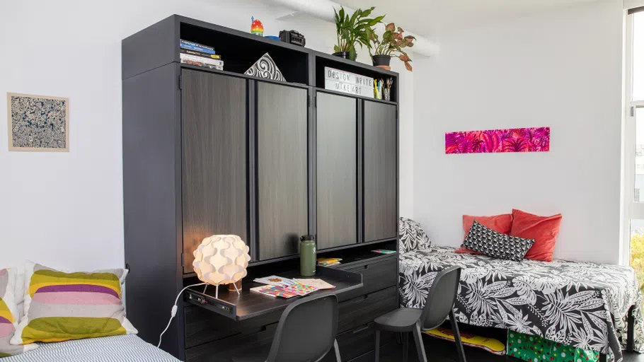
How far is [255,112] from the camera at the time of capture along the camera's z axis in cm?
276

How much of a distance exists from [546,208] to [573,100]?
978 millimetres

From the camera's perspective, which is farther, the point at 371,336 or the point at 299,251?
the point at 371,336

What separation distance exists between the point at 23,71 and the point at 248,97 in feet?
3.69

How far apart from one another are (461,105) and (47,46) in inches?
145

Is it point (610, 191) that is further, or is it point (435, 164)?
point (435, 164)

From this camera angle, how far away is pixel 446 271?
2717mm

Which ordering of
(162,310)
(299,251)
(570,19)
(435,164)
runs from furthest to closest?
(435,164) > (570,19) > (299,251) > (162,310)

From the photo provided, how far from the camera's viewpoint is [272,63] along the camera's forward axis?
296cm

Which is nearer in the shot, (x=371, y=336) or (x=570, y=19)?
(x=371, y=336)

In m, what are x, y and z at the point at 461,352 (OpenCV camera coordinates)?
(0.86, 1.06, 2.99)

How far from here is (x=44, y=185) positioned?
2490 millimetres

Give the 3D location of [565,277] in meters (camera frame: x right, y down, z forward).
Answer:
(1.75, 0.69, 3.47)

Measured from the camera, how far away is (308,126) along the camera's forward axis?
10.1ft

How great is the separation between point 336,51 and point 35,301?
2.53 m

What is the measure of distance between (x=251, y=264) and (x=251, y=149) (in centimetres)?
65

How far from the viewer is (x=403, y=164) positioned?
5.08 metres

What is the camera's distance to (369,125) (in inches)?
140

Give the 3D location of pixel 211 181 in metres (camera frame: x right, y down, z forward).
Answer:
(-0.58, 0.00, 2.55)

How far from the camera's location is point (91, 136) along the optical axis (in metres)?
2.65

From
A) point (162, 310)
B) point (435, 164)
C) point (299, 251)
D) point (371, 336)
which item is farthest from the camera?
point (435, 164)

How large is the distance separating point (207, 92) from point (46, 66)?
84 cm

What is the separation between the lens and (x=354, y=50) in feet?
11.6
